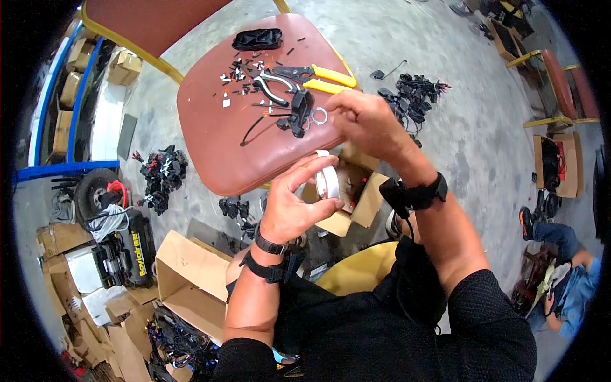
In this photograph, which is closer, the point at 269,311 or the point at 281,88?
the point at 269,311

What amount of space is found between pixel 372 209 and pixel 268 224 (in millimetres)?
465

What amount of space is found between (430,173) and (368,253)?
1.295ft

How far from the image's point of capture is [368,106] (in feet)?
0.733

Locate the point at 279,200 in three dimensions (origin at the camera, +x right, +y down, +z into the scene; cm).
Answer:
(-4.0, 0.8, 25.2)

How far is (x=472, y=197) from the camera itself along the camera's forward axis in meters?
0.681

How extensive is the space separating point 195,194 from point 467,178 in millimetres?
1331

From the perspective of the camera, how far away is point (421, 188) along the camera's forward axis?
0.247 metres

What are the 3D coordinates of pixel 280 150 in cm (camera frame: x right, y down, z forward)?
(-5.4, -7.9, 34.6)

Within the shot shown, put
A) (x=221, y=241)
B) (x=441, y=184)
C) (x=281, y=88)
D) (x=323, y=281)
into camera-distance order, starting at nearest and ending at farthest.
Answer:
1. (x=441, y=184)
2. (x=281, y=88)
3. (x=323, y=281)
4. (x=221, y=241)

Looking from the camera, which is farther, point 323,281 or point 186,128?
point 323,281

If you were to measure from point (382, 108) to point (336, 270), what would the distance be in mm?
497

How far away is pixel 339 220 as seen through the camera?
2.239 feet

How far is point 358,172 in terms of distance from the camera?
2.457 ft

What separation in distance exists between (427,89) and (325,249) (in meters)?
0.848

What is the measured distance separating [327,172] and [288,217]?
3.19 inches

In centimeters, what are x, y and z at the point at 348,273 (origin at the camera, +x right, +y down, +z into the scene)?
(11.6, 23.9, 55.3)

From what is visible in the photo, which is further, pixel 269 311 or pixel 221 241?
pixel 221 241

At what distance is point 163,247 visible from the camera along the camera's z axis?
644 millimetres

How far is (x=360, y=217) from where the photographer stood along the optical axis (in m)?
0.672

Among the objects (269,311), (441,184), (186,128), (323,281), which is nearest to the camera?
(441,184)

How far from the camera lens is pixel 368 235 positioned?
79.5 cm

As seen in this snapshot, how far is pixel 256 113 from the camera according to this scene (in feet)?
1.119
